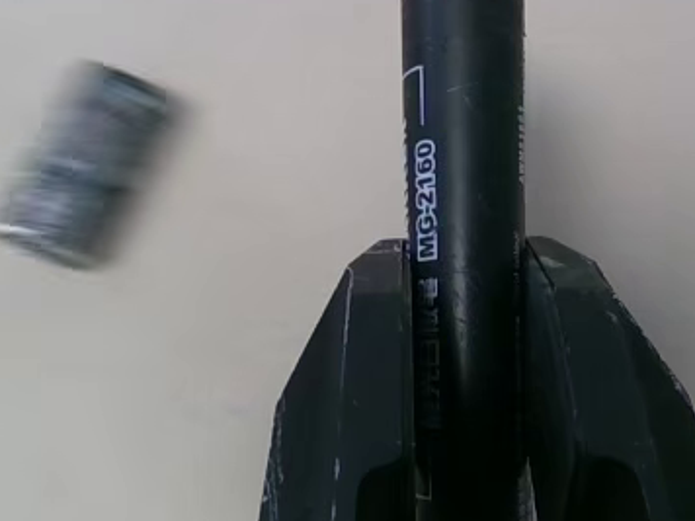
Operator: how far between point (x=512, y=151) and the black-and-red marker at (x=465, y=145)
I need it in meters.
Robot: 0.008m
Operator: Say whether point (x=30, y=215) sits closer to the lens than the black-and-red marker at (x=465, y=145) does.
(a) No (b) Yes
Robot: (a) No
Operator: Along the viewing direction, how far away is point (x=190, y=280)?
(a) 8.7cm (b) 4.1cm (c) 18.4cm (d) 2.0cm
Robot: (c) 18.4cm
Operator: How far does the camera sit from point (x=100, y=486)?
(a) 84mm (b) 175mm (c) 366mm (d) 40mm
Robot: (b) 175mm
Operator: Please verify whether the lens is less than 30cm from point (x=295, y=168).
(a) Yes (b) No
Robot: (a) Yes
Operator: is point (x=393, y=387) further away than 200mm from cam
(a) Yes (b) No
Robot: (b) No
